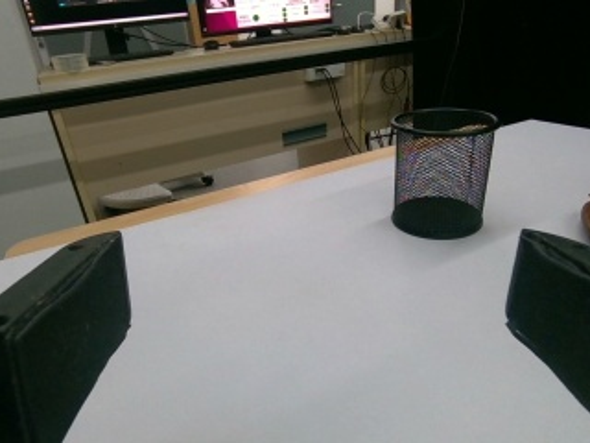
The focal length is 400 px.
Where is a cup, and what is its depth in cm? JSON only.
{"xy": [443, 170], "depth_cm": 33.0}
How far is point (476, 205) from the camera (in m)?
0.350
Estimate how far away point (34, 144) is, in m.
1.259
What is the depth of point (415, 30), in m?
1.446
